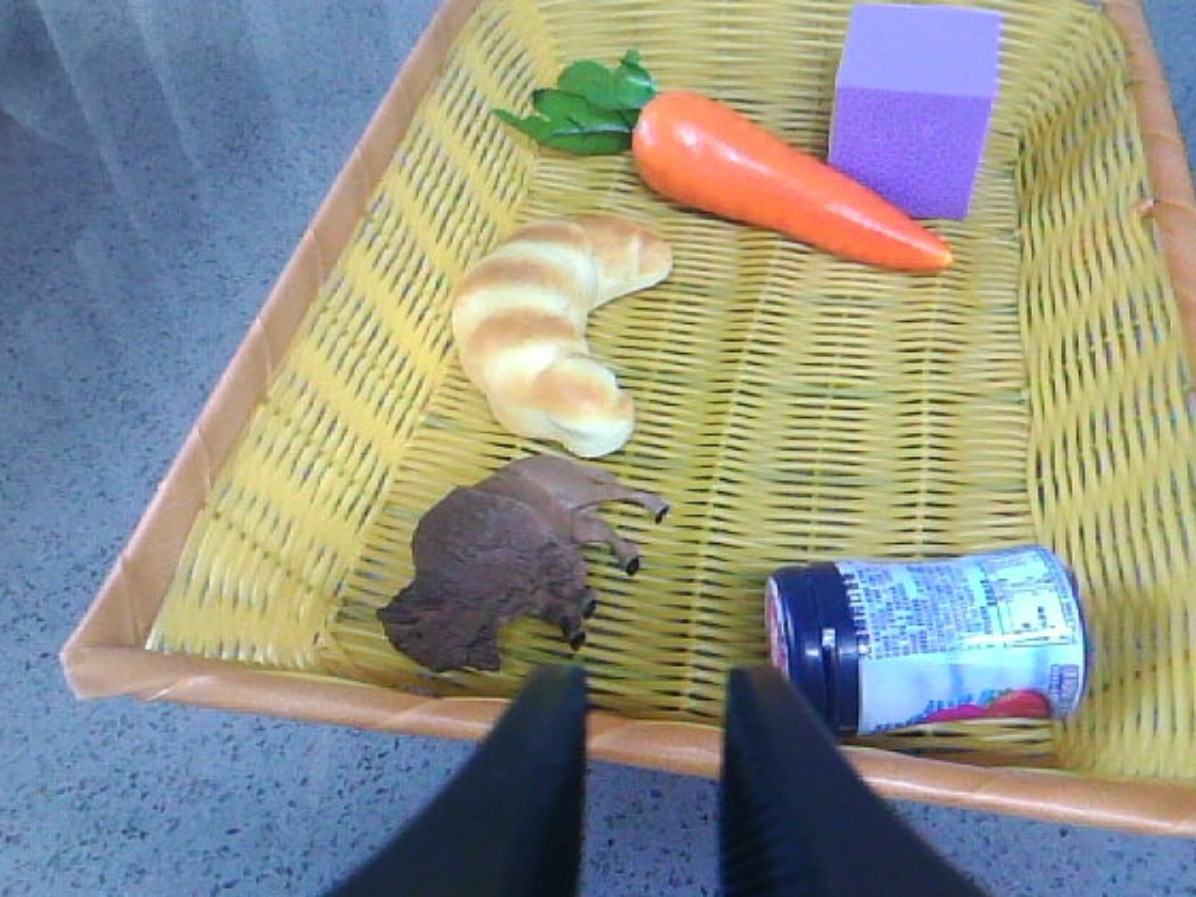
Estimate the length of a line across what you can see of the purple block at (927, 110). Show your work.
Physical span: about 5.8 cm
Endpoints: (836, 99), (989, 118)
Span in pixels = sqrt((989 - 836)^2 + (118 - 99)^2) = 154 px
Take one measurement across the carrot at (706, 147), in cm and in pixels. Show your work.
Physical span: about 17.7 cm
Endpoints: (558, 85), (950, 251)
Span in pixels = sqrt((950 - 558)^2 + (251 - 85)^2) = 426 px
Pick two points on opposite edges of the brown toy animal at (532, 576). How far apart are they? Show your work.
Physical span: about 6.1 cm
Endpoints: (419, 522), (594, 606)
Span in pixels = sqrt((594 - 419)^2 + (606 - 522)^2) = 194 px
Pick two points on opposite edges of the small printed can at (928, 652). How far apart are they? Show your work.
Physical span: about 4.2 cm
Endpoints: (920, 563), (935, 721)
Span in pixels = sqrt((935 - 920)^2 + (721 - 563)^2) = 159 px
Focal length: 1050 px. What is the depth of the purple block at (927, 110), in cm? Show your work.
Distance = focal length * physical span / span in pixels = 1050 * 5.8 / 154 = 39.5 cm
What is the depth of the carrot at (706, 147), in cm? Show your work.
Distance = focal length * physical span / span in pixels = 1050 * 17.7 / 426 = 43.6 cm
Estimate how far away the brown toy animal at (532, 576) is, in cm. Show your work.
Distance = focal length * physical span / span in pixels = 1050 * 6.1 / 194 = 33.0 cm
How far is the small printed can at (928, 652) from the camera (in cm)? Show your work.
Distance = focal length * physical span / span in pixels = 1050 * 4.2 / 159 = 27.7 cm
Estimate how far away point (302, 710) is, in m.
0.239
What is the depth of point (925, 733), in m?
0.295
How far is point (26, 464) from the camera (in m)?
0.380
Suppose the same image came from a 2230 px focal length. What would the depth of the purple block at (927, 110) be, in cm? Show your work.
Distance = focal length * physical span / span in pixels = 2230 * 5.8 / 154 = 84.0 cm
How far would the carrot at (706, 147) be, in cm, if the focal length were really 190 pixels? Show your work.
Distance = focal length * physical span / span in pixels = 190 * 17.7 / 426 = 7.9 cm
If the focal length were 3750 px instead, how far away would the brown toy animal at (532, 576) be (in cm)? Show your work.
Distance = focal length * physical span / span in pixels = 3750 * 6.1 / 194 = 117.9 cm
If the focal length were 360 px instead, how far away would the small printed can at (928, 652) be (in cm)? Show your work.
Distance = focal length * physical span / span in pixels = 360 * 4.2 / 159 = 9.5 cm
